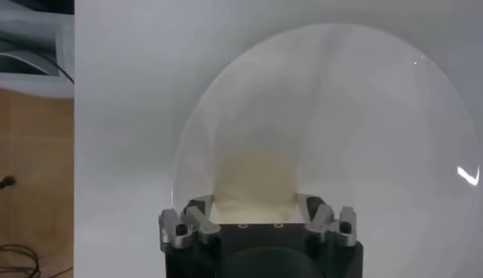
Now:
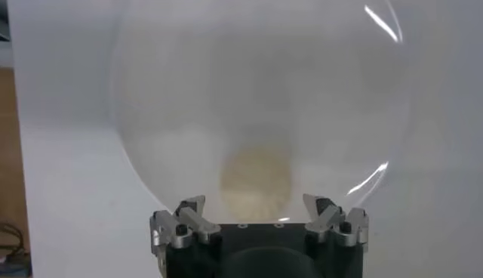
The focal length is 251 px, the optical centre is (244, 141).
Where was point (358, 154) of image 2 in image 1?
[419, 248]
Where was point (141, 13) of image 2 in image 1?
[208, 109]
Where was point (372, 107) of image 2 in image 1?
[436, 200]
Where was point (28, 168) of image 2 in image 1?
[81, 258]
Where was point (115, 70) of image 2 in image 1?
[178, 165]
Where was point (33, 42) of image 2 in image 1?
[98, 132]
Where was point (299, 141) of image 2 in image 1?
[358, 235]
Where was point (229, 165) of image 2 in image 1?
hidden
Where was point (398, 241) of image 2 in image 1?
out of view
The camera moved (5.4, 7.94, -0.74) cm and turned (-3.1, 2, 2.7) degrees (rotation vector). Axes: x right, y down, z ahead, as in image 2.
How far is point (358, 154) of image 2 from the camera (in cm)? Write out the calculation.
In image 1: (419, 248)
Lens distortion: small
Corrected for the turn = (419, 248) rotated by (3.1, -2, -2.7) degrees = (407, 222)
Parallax in y = 222 − 154 = 68 px
Pixels from centre = 222 − 141 = 81 px
Depth = (focal length × move down − pixels from centre × move ahead) / parallax = (251 × 7.94 − 81 × (-0.74)) / 68 = (1992.94 − (-59.94)) / 68 = 2052.88 / 68 = 30.2 cm
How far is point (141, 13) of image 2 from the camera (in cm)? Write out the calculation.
In image 1: (208, 109)
Lens distortion: small
Corrected for the turn = (208, 109) rotated by (3.1, -2, -2.7) degrees = (197, 97)
Parallax in y = 97 − 13 = 84 px
Pixels from centre = 97 − 141 = -44 px
Depth = (focal length × move down − pixels from centre × move ahead) / parallax = (251 × 7.94 − (-44) × (-0.74)) / 84 = (1992.94 − 32.56) / 84 = 1960.38 / 84 = 23.3 cm
